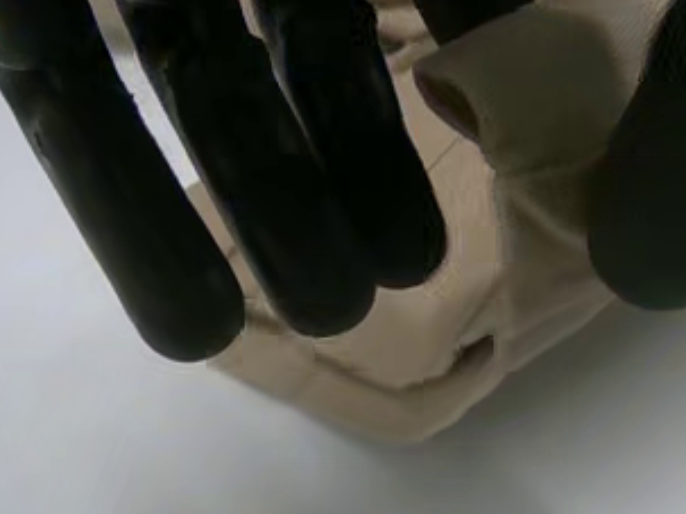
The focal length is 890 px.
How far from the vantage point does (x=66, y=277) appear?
13.49 inches

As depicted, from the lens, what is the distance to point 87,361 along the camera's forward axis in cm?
30.3

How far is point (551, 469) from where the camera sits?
221mm

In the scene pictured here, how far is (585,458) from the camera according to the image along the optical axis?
0.220 meters

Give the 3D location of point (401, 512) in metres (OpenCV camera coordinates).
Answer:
(0.015, 0.066, 0.225)

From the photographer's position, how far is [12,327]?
32.9 centimetres

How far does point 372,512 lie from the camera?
22.8cm

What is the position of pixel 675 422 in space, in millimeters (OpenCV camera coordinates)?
(86, 43, 220)

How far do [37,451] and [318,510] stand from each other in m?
0.100

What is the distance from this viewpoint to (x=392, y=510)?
0.226 meters

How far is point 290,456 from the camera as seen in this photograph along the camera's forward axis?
250mm
